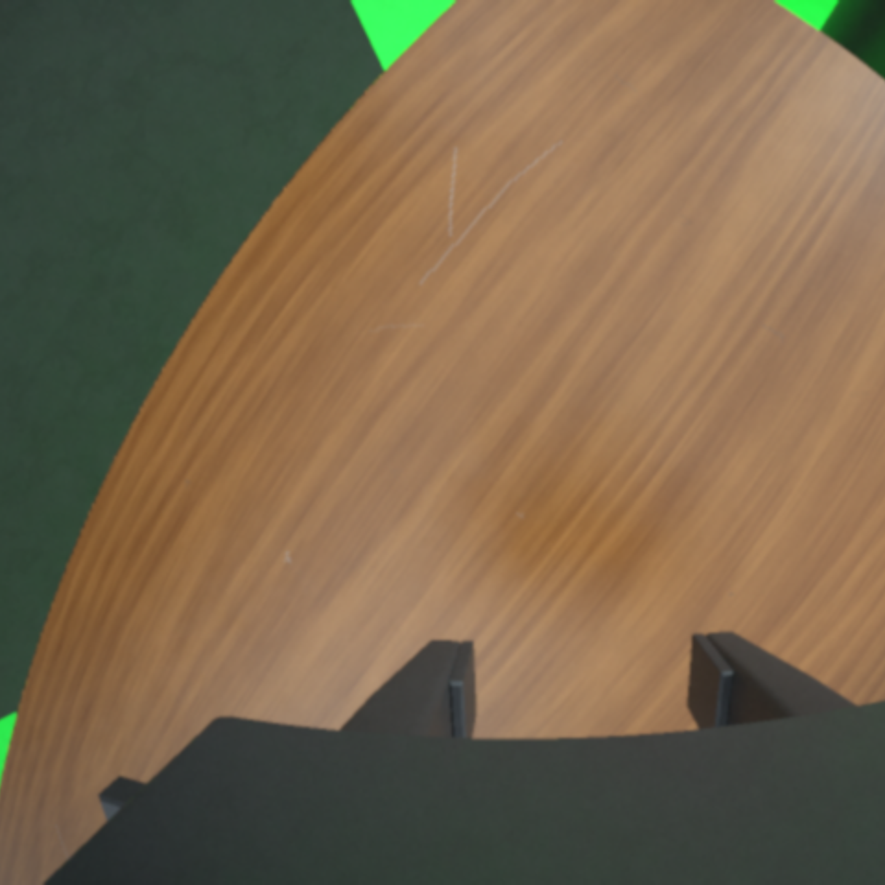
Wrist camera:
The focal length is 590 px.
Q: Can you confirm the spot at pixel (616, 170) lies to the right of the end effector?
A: yes
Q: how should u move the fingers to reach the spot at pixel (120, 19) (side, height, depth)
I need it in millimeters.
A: left: 236, up: 276, forward: 109
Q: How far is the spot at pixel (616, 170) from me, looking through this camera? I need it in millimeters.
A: 154
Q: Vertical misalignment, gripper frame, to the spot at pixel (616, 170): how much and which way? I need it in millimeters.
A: up: 122
